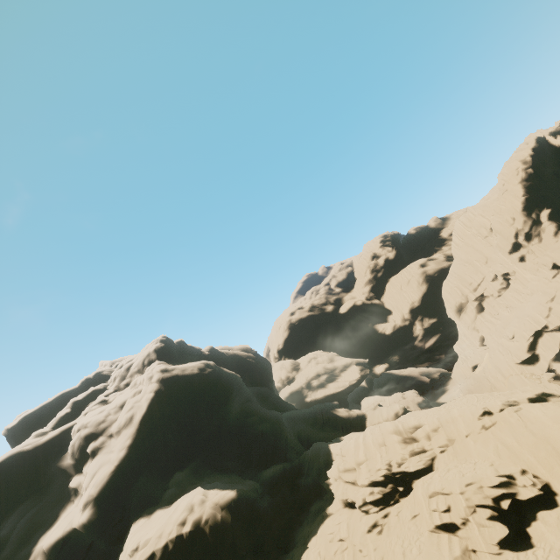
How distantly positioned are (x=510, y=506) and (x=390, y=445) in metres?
8.64

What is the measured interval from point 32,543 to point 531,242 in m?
80.0

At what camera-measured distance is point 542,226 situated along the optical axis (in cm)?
4978

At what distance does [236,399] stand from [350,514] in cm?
2608

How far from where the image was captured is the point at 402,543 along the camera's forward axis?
1566 cm

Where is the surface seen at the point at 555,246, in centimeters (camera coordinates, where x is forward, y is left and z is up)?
(4856, -4773, 584)

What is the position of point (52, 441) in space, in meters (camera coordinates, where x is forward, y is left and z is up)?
(36.47, 29.69, -21.03)

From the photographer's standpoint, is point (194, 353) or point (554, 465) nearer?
point (554, 465)

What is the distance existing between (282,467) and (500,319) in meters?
55.0

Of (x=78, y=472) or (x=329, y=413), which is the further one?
(x=329, y=413)

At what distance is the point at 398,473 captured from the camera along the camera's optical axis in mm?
20062

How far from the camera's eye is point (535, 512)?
1361 cm

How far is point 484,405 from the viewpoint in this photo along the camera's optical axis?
19812mm

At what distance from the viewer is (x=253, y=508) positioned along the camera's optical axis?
78.8ft

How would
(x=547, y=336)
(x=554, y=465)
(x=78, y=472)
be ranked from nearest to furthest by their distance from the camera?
(x=554, y=465) < (x=78, y=472) < (x=547, y=336)

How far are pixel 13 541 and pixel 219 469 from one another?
62.9 feet

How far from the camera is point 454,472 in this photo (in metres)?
17.0

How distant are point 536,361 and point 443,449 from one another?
40063 millimetres

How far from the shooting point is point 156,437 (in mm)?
32875

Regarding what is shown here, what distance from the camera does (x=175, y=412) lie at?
35.2 meters

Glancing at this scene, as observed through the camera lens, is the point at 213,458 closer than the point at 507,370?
Yes

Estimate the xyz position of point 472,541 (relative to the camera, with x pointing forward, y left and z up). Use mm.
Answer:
(13891, -9528, -12957)

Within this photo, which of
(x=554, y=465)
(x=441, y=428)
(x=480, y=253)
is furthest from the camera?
(x=480, y=253)
